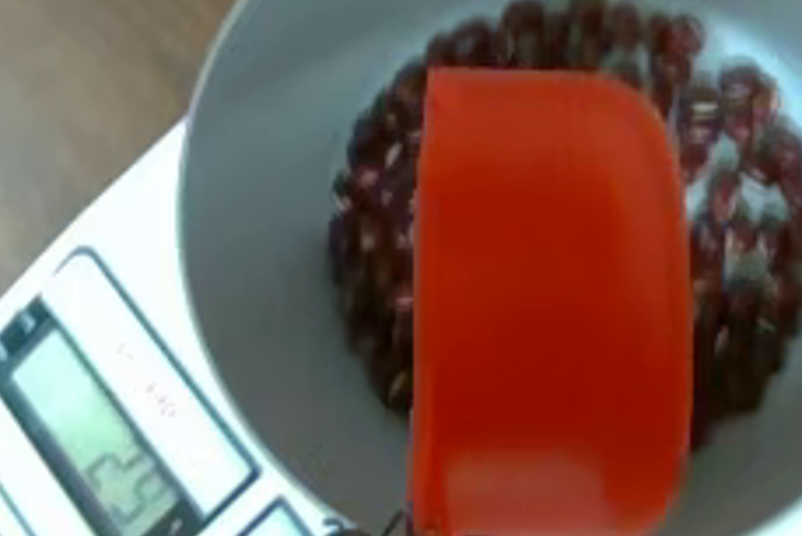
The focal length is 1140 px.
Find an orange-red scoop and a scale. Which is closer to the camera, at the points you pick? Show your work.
Orange-red scoop: at (555, 246), depth ≈ 10.8 cm
Scale: at (155, 527), depth ≈ 24.8 cm
Depths: 10.8 < 24.8
Closer: orange-red scoop
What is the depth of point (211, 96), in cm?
19.0
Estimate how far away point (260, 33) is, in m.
0.194
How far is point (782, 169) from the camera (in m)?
0.202
